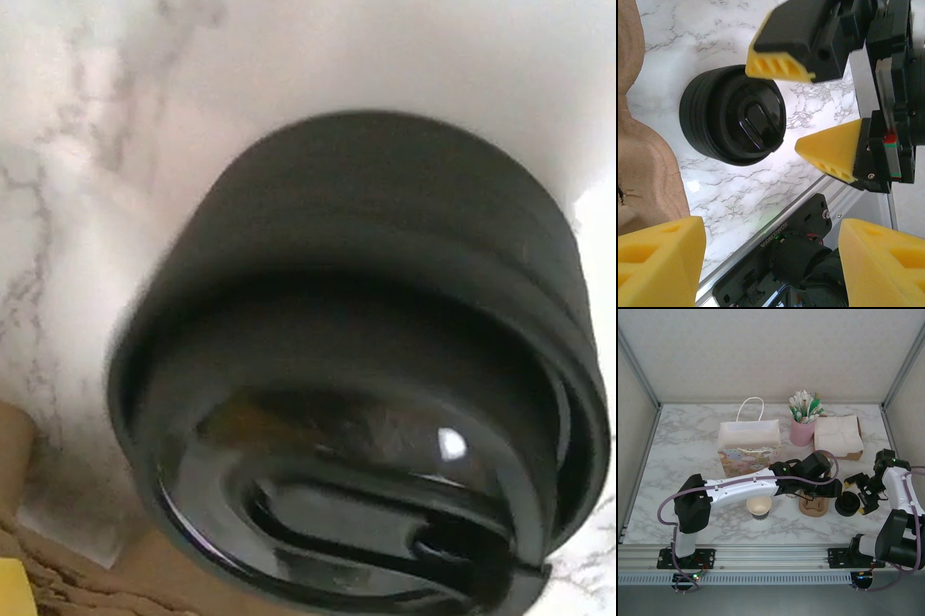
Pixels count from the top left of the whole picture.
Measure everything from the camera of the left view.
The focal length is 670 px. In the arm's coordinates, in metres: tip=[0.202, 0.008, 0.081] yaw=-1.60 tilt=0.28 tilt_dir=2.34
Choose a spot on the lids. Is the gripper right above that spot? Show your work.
Lids: at (359, 385)
Spot straight below the gripper: (354, 512)
Error right in the picture ≈ 0.000 m
Error up in the picture ≈ 0.025 m
Picture right, in the arm's axes = (cos(yaw), sin(yaw)) = (cos(-1.60), sin(-1.60)) = (-0.029, -1.000)
Picture up, in the arm's axes = (-sin(yaw), cos(yaw)) = (1.000, -0.029)
Move = error right × picture right + error up × picture up = 0.000 × (-0.029, -1.000) + 0.025 × (1.000, -0.029) = (0.025, -0.001) m
New position = tip + move = (0.202, 0.008) + (0.025, -0.001) = (0.227, 0.007) m
Distance to move = √(0.025² + (-0.001)²) = 0.025 m
Lined up (within 0.02 m)? 0.025 ≥ 0.02, so no
